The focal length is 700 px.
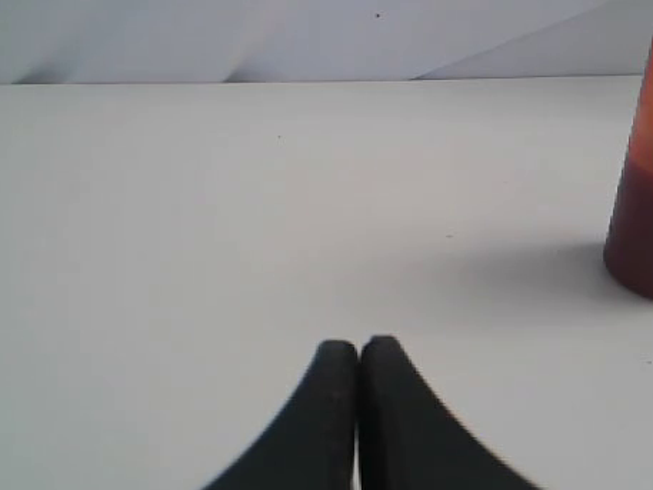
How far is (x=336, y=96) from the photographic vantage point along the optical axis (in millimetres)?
665

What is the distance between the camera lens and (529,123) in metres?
0.603

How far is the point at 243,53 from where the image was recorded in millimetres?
682

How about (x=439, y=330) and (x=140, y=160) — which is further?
(x=140, y=160)

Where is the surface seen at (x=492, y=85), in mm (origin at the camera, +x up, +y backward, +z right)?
(155, -673, 160)

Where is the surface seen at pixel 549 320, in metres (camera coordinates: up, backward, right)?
(-0.043, -0.394, 0.126)

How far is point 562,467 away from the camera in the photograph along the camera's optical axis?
0.315 m

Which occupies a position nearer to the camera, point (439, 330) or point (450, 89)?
point (439, 330)

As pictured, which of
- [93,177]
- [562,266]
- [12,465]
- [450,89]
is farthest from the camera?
[450,89]

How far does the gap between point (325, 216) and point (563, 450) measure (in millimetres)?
232

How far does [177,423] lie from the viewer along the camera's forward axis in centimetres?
34.5

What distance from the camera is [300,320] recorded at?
0.402m

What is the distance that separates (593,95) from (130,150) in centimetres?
41.8

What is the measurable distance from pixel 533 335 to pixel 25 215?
35.5 cm

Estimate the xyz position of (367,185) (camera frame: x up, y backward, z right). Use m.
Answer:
(0.045, -0.525, 0.031)

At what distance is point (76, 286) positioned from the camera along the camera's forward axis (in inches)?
17.23

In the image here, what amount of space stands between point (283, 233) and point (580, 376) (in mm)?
211

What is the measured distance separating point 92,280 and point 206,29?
32.2 centimetres

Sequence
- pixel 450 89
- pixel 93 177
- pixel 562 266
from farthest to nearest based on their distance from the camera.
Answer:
pixel 450 89 → pixel 93 177 → pixel 562 266

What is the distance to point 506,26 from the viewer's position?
660 mm

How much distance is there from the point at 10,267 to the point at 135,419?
16.6cm

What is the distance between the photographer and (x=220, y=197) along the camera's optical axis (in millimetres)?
517
